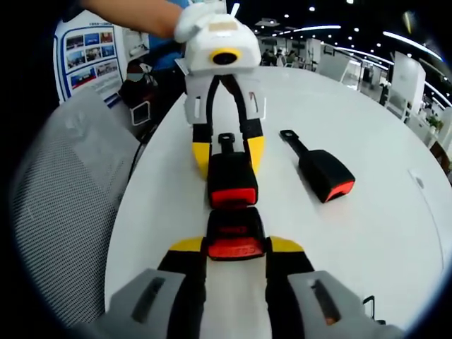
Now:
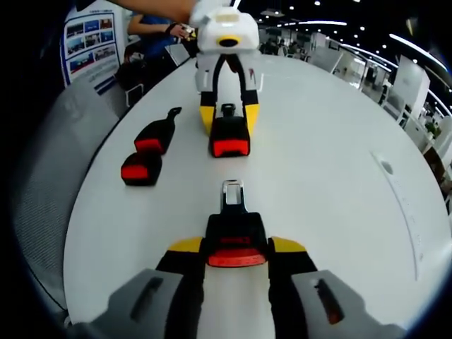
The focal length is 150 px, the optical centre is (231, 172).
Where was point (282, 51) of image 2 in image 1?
[280, 61]
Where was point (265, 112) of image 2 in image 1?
[328, 140]
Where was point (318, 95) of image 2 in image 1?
[351, 113]
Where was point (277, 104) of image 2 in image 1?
[332, 129]
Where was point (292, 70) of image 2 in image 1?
[312, 84]
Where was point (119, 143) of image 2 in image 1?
[157, 183]
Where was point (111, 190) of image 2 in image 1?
hidden
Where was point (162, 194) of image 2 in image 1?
hidden
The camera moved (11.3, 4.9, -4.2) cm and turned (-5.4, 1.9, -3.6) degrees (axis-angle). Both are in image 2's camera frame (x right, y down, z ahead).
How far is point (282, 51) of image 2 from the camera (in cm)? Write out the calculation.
In image 1: (280, 61)
Lens distortion: too large to triangulate
Estimated depth ≈ 378.2 cm
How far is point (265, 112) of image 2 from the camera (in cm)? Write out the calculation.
In image 1: (328, 140)
Lens distortion: too large to triangulate
Estimated depth ≈ 27.8 cm
